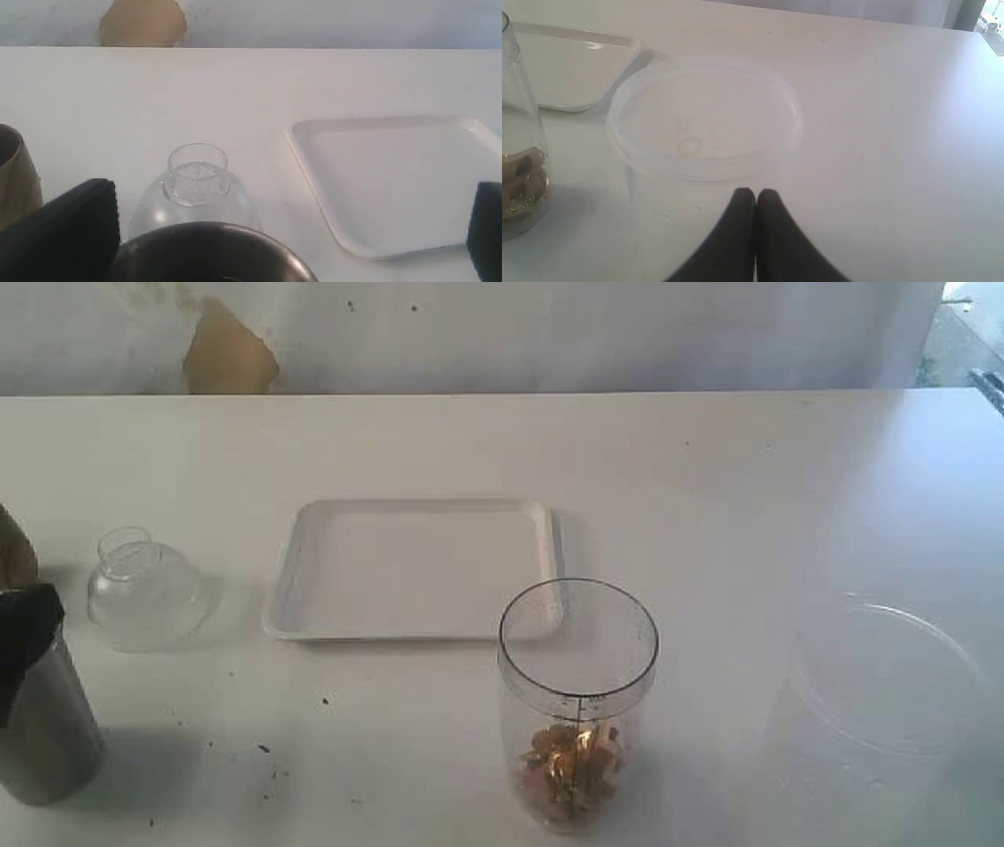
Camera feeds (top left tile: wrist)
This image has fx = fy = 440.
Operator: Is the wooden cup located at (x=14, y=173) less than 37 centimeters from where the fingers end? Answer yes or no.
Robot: yes
